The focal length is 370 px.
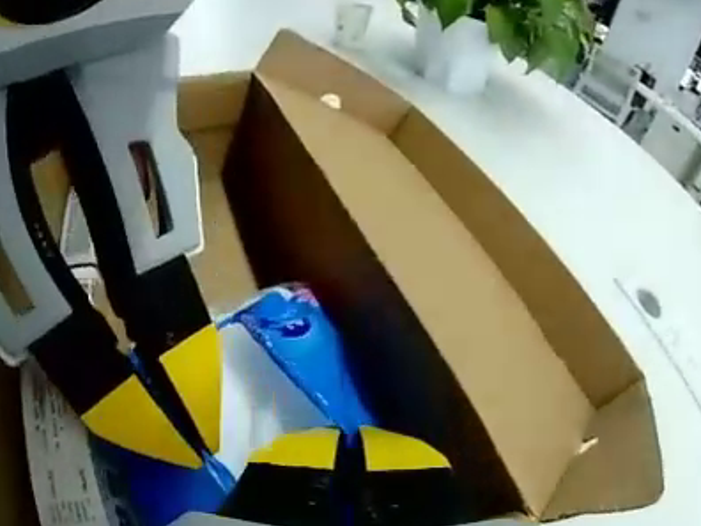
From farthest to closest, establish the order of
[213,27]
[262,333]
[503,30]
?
[213,27] → [503,30] → [262,333]

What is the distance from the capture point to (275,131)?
0.21m

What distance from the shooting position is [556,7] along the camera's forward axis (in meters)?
0.36

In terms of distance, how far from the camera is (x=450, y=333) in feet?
0.42

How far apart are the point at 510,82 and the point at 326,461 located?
82.3 cm

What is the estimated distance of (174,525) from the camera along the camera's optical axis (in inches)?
2.00

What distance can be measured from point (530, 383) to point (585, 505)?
0.07 m

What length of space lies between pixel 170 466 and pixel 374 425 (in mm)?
74

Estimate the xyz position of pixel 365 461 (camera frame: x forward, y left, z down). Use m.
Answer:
(0.084, -0.004, 0.050)

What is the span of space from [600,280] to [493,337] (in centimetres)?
22.8

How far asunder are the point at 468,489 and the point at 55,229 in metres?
0.25

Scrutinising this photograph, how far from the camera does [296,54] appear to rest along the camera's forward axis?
243mm

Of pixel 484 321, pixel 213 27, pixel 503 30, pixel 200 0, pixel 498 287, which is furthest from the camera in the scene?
pixel 200 0

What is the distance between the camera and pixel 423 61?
1.781 ft

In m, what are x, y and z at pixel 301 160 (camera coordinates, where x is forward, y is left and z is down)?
(0.180, 0.024, -0.051)

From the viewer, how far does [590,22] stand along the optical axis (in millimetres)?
403

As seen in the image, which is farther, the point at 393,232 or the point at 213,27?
the point at 213,27

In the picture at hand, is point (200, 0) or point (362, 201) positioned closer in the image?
point (362, 201)

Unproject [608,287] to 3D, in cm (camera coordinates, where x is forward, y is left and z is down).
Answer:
(29.6, -24.5, 2.6)

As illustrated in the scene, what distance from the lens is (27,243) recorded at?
6.2cm

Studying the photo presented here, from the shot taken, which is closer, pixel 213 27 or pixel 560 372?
pixel 560 372

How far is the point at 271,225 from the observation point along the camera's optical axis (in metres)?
0.22

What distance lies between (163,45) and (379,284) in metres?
0.11
